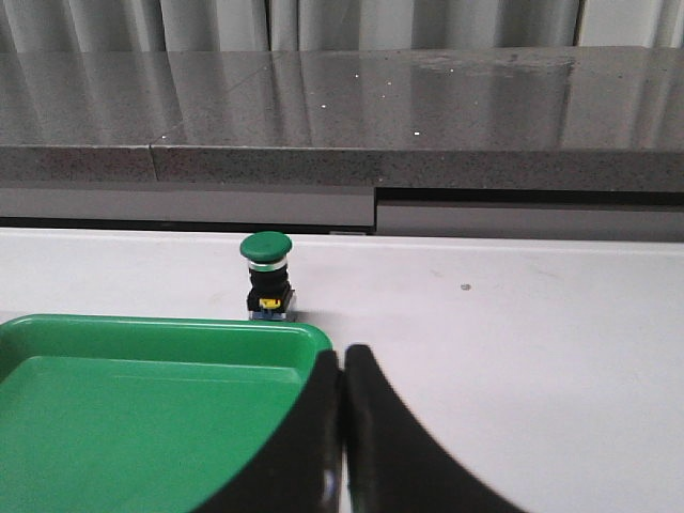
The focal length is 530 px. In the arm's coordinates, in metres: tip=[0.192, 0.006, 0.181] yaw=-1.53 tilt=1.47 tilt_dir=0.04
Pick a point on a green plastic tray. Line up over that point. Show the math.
Green plastic tray: pixel (129, 414)
Where the gripper would land: below the picture
Error right in the picture ~ -0.143 m
Error up in the picture ~ 0.168 m
Picture right, in the arm's axes = (cos(yaw), sin(yaw)) = (cos(-1.53), sin(-1.53)) = (0.041, -0.999)
Picture up, in the arm's axes = (-sin(yaw), cos(yaw)) = (0.999, 0.041)
Move = error right * picture right + error up * picture up = -0.143 * (0.041, -0.999) + 0.168 * (0.999, 0.041) = (0.162, 0.150) m
New position = tip + move = (0.192, 0.006) + (0.162, 0.150) = (0.354, 0.156) m
Distance to move = sqrt(0.162**2 + 0.150**2) = 0.221 m
Lined up before the move (within 0.02 m)? 0.221 >= 0.02, so no
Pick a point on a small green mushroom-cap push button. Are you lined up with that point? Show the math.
Small green mushroom-cap push button: pixel (264, 246)
Where the gripper would land: below the picture
Error right in the picture ~ -0.060 m
Error up in the picture ~ 0.251 m
Picture right, in the arm's axes = (cos(yaw), sin(yaw)) = (cos(-1.53), sin(-1.53)) = (0.041, -0.999)
Picture up, in the arm's axes = (-sin(yaw), cos(yaw)) = (0.999, 0.041)
Move = error right * picture right + error up * picture up = -0.060 * (0.041, -0.999) + 0.251 * (0.999, 0.041) = (0.248, 0.070) m
New position = tip + move = (0.192, 0.006) + (0.248, 0.070) = (0.440, 0.076) m
Distance to move = sqrt(0.248**2 + 0.070**2) = 0.258 m
Lined up (within 0.02 m)? 0.258 >= 0.02, so no
